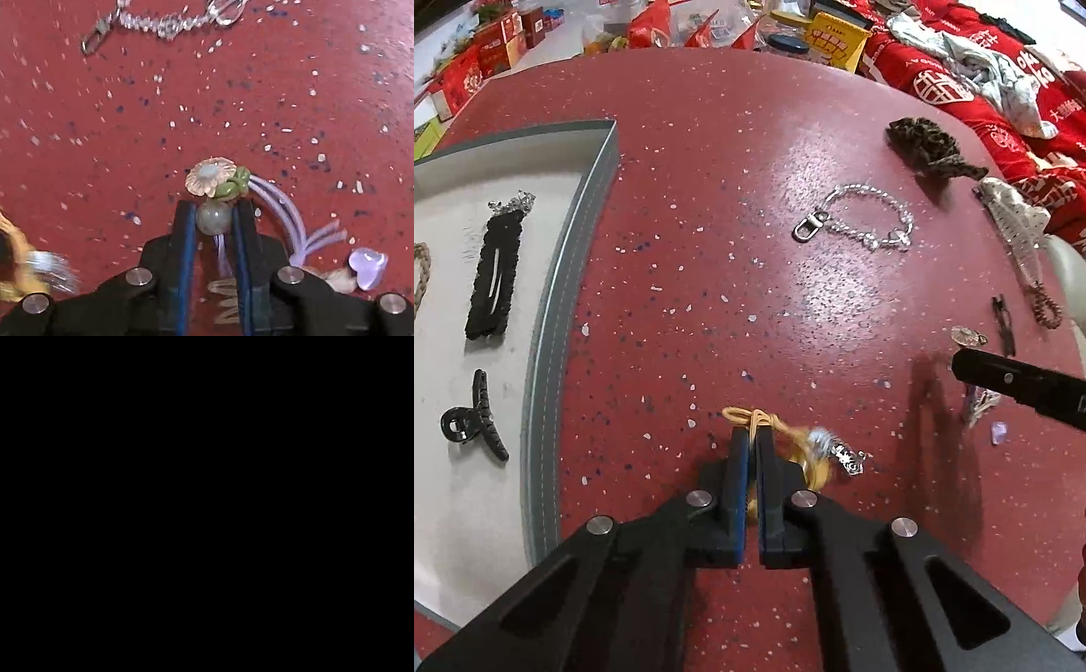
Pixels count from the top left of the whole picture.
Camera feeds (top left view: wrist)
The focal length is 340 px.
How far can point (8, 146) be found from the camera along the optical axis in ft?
0.614

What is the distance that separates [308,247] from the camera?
0.129 m

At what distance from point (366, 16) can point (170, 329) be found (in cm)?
14.4

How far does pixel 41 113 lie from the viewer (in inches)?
7.10

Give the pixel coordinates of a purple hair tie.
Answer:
(277, 200)

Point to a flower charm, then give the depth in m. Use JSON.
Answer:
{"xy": [212, 177], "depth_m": 0.132}

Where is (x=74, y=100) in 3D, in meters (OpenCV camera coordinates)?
(-0.073, -0.036, 0.173)

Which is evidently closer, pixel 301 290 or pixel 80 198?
pixel 301 290

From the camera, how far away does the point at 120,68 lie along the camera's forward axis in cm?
16.6

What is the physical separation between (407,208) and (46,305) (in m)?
0.128

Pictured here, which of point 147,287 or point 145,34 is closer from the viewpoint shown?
point 147,287

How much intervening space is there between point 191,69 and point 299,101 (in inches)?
2.06

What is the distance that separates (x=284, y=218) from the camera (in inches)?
5.23

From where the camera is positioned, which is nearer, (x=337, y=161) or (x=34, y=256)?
(x=337, y=161)

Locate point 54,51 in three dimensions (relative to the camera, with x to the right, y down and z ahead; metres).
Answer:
(-0.095, -0.069, 0.183)

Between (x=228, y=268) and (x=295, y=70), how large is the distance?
0.089 metres

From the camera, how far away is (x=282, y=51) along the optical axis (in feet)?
0.459

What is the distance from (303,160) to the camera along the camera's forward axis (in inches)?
5.24

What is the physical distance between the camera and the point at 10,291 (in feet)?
0.552
